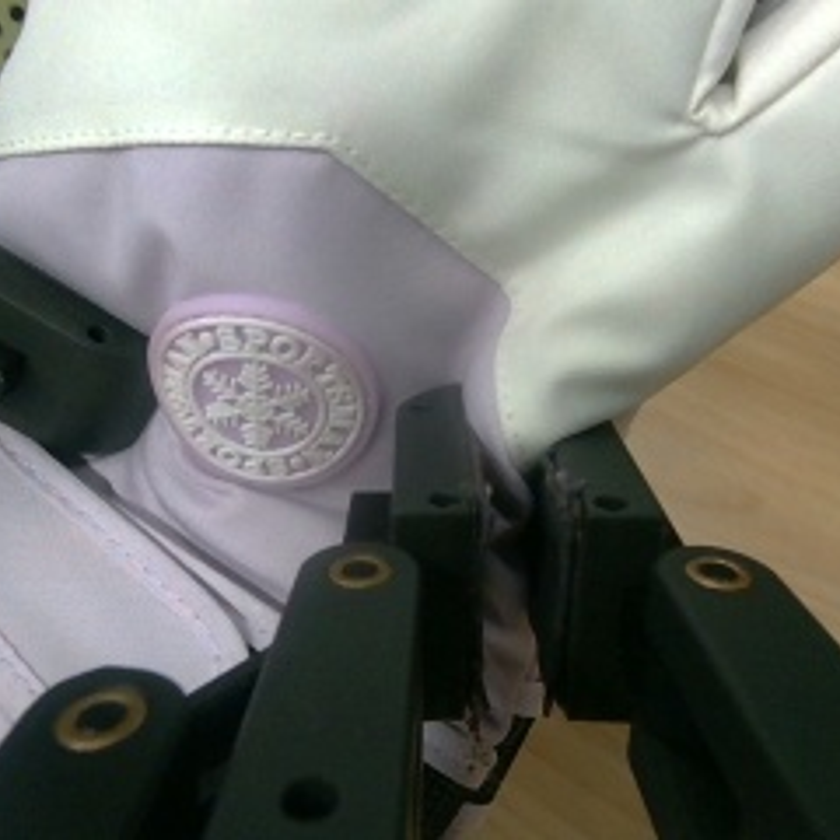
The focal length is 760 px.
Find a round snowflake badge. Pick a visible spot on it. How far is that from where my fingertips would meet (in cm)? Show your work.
Where the fingertips would meet: pixel (478, 463), depth ~ 11.2 cm
Round snowflake badge: pixel (264, 390), depth ~ 9.2 cm
Forward = object depth - fingertip depth = 9.2 - 11.2 = -2.0 cm
Right of the fingertips ~ -2.7 cm
Down from the fingertips ~ -1.0 cm
Distance = sqrt(forward**2 + right**2 + down**2) = sqrt((-2.0)**2 + (-2.7)**2 + (-1.0)**2) = 3.5 cm
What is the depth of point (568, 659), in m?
0.084
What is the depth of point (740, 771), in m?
0.051
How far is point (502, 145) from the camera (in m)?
0.080
